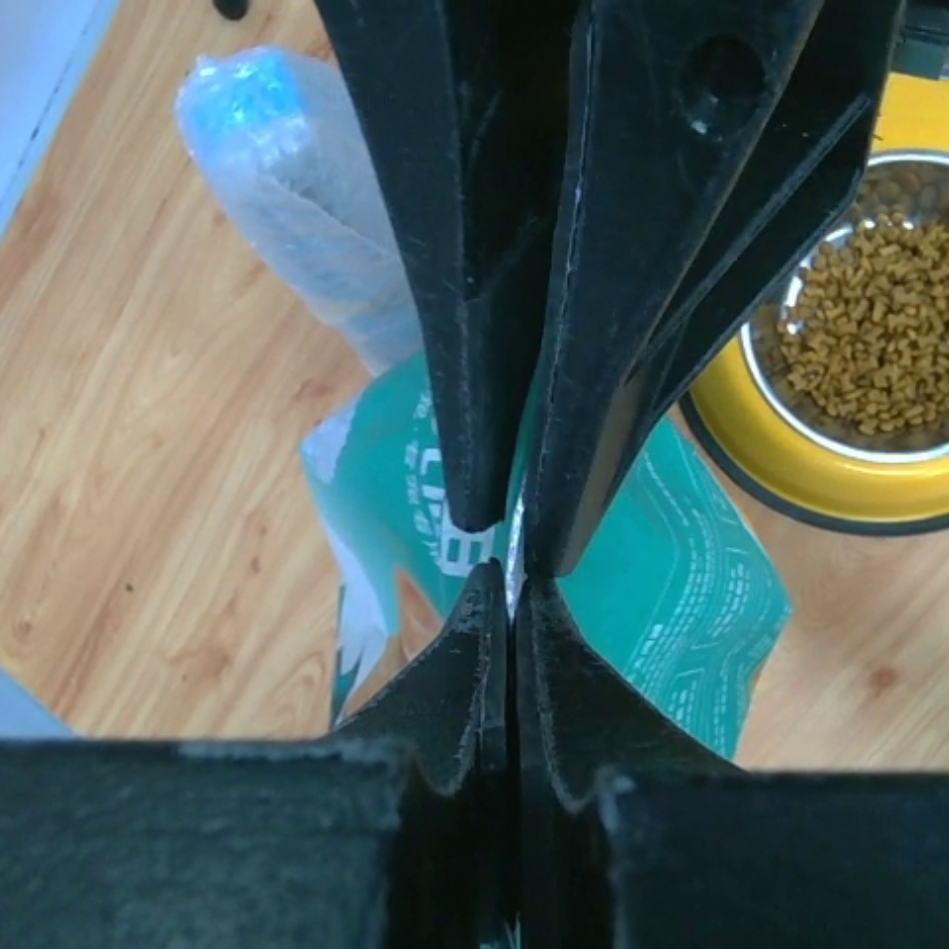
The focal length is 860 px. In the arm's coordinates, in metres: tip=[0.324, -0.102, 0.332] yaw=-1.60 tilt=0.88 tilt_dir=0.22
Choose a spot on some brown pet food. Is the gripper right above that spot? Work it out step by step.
Brown pet food: at (892, 317)
Spot straight below the gripper: (681, 492)
Offset right in the image ≈ 0.099 m
Offset up in the image ≈ 0.087 m
Image right, in the arm's axes = (cos(yaw), sin(yaw)) = (cos(-1.60), sin(-1.60)) = (-0.029, -1.000)
Image up, in the arm's axes = (-sin(yaw), cos(yaw)) = (1.000, -0.029)
Move = offset right × image right + offset up × image up = 0.099 × (-0.029, -1.000) + 0.087 × (1.000, -0.029) = (0.084, -0.102) m
New position = tip + move = (0.324, -0.102) + (0.084, -0.102) = (0.408, -0.204) m
Distance to move = √(0.084² + (-0.102)²) = 0.132 m
Lined up (within 0.02 m)? 0.132 ≥ 0.02, so no
